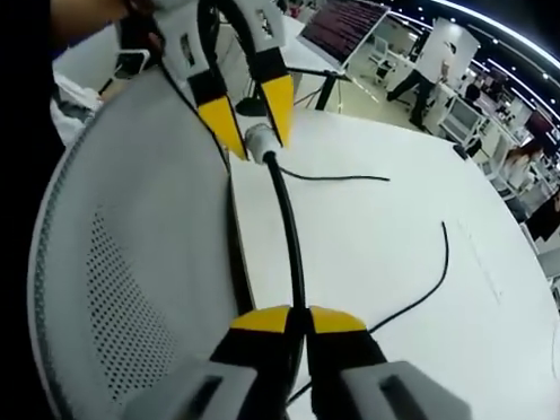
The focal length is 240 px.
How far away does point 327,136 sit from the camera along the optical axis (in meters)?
0.60

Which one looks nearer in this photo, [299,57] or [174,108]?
[174,108]

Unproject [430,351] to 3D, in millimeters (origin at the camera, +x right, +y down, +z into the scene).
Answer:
(242, 240, 284)

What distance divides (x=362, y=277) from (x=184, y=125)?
34.5 cm

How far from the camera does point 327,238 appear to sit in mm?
389

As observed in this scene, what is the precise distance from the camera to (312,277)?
0.34 meters

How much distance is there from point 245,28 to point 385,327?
396 millimetres

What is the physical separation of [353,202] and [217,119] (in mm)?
375

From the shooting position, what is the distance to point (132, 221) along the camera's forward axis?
0.493ft

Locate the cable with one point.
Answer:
[291, 234]

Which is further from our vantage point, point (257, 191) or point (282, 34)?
point (257, 191)

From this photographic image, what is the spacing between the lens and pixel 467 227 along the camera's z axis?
0.53 m

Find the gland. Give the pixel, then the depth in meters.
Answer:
(260,139), 0.145 meters

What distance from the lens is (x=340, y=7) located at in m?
0.56

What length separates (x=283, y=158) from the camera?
49.2 cm

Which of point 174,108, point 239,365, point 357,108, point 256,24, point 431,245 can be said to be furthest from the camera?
point 357,108

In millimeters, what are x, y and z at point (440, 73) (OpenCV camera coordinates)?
(2501, -2163, 2665)

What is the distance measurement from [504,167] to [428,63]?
2248 millimetres

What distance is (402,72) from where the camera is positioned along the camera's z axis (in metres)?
3.54
